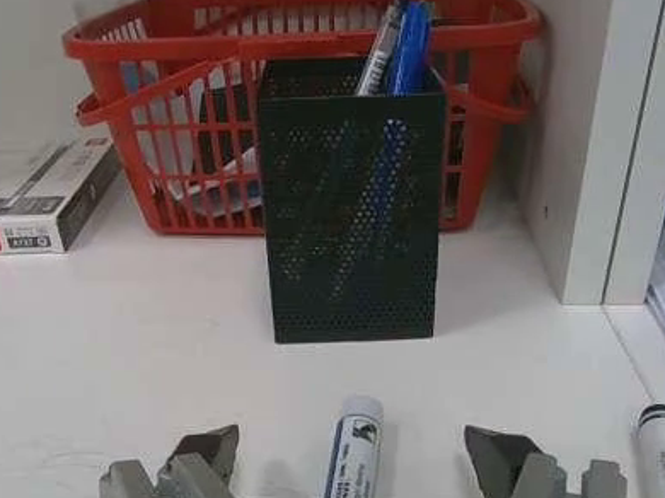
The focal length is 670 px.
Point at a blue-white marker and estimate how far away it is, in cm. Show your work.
Location: (350, 451)
Opposite edges: (332, 448), (379, 455)
Size in the image = √((379 - 332)² + (455 - 448)²) = 48 px
True size ≈ 1.6 cm
Depth = focal length · true size / size in the image = 670 · 1.6 / 48 = 22.3 cm
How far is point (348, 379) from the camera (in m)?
0.277
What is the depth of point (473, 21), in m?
0.440
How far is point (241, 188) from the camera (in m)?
0.367
